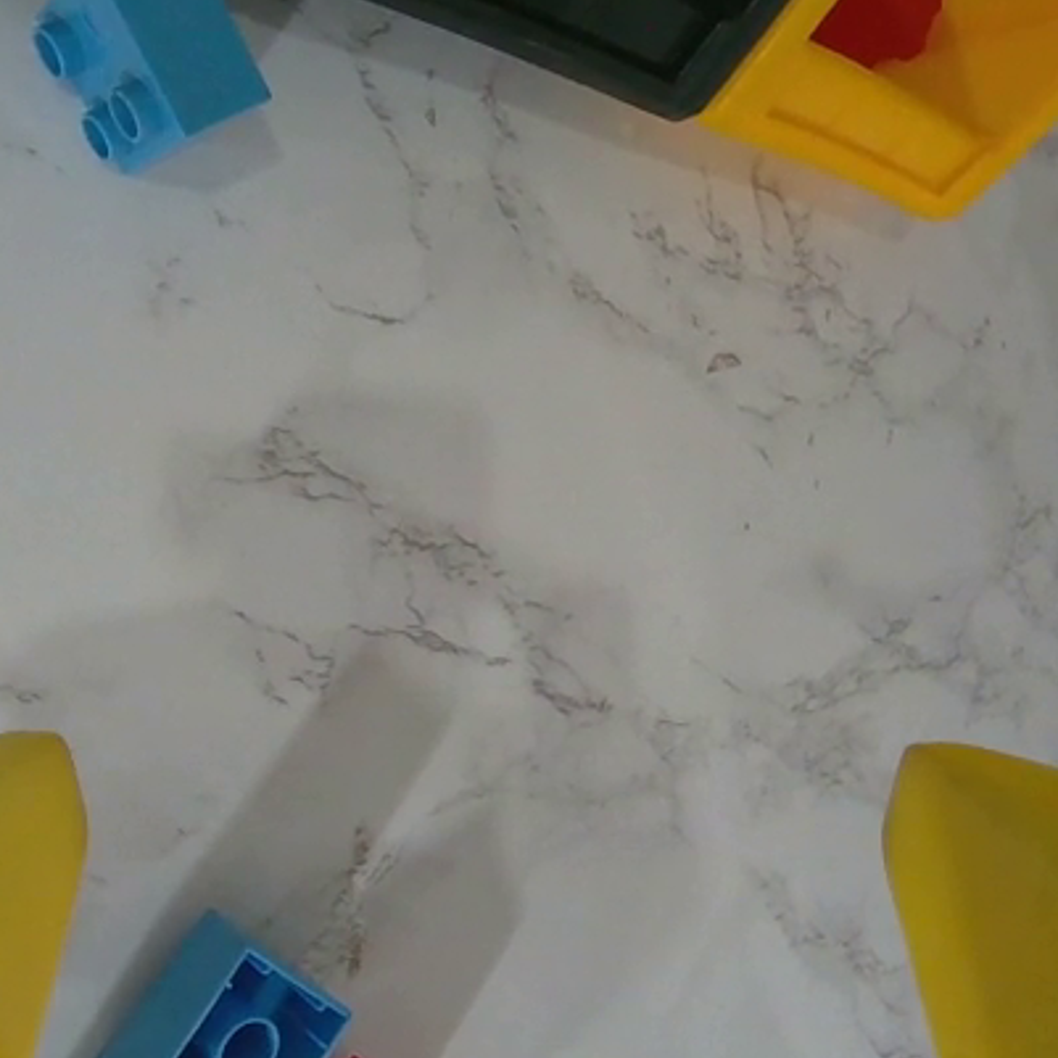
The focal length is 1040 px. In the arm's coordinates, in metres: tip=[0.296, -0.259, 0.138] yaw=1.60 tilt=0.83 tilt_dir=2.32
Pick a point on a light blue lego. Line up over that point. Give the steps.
Light blue lego: at (151, 46)
Spot straight below the gripper: (64, 619)
Offset right in the picture ≈ 0.003 m
Offset up in the picture ≈ 0.099 m
Picture right, in the arm's axes = (cos(yaw), sin(yaw)) = (cos(1.60), sin(1.60)) = (-0.029, 1.000)
Picture up, in the arm's axes = (-sin(yaw), cos(yaw)) = (-1.000, -0.029)
Move = offset right × picture right + offset up × picture up = 0.003 × (-0.029, 1.000) + 0.099 × (-1.000, -0.029) = (-0.099, 0.000) m
Goal = tip + move = (0.296, -0.259) + (-0.099, 0.000) = (0.197, -0.259) m
Distance to move = √((-0.099)² + 0.000²) = 0.099 m
Lined up already (within 0.02 m)? 0.099 ≥ 0.02, so no
